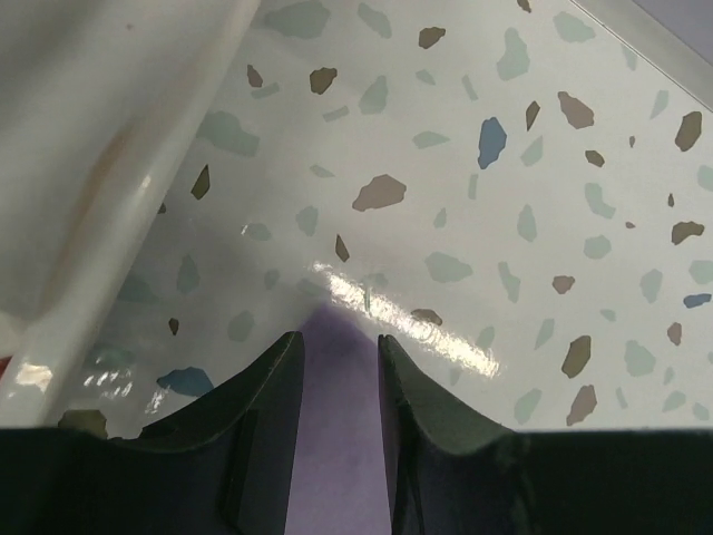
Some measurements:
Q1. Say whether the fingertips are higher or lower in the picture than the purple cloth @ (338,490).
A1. higher

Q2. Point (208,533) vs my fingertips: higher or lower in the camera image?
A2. lower

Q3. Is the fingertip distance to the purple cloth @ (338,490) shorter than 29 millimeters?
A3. nope

